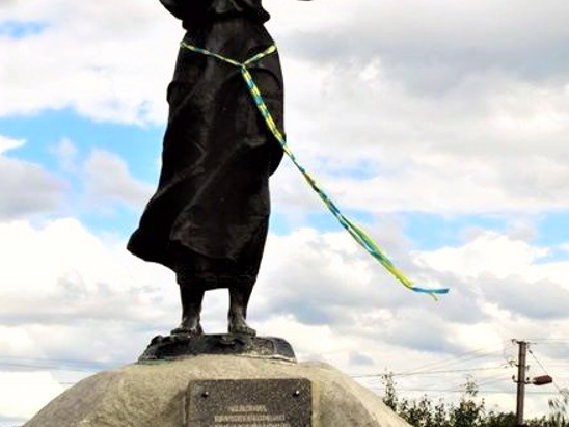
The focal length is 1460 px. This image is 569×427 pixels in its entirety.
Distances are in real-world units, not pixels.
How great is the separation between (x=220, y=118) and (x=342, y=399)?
8.40ft

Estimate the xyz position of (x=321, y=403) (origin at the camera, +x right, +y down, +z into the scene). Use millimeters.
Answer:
(298, 1522, 11732)

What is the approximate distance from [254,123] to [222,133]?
0.28 m

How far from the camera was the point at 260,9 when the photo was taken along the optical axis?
40.9 feet

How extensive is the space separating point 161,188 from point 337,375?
7.21 feet

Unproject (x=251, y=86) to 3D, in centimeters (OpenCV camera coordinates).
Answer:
(-27, -106, 1220)

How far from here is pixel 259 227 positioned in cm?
1241

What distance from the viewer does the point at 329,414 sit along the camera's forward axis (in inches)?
459

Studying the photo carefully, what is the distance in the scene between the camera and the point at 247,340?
39.9ft

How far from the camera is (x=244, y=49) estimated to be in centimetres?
1233

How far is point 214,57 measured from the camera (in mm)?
12282

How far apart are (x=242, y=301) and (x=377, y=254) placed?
1.51 metres

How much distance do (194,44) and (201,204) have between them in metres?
1.37

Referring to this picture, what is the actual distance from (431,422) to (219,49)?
1879 centimetres

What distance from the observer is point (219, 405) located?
1138 centimetres

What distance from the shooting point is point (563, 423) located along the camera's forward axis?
3301 centimetres

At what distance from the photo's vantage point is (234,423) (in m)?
11.4

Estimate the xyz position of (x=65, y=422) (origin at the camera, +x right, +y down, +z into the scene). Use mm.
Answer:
(-1737, 1666, 11868)
